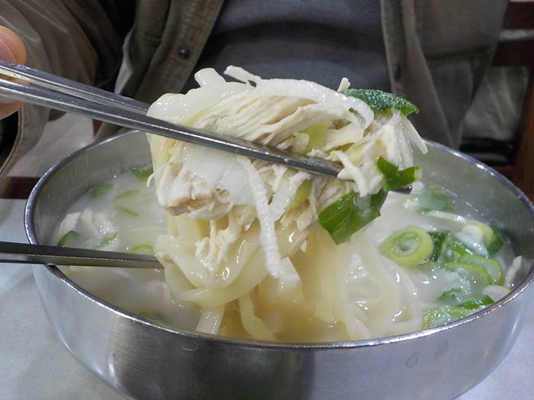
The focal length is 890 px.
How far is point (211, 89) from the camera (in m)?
0.304
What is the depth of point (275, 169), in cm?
28.6
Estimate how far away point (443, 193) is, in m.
0.434
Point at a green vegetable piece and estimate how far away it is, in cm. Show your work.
Location: (383, 100)
Edges: (343, 91), (418, 110)
Size in the image = √((418 − 343)² + (110 − 91)²) = 77 px
Physical size ≈ 2.6 cm
Depth = focal length × physical size ÷ size in the image = 890 × 2.6 ÷ 77 = 30.1 cm
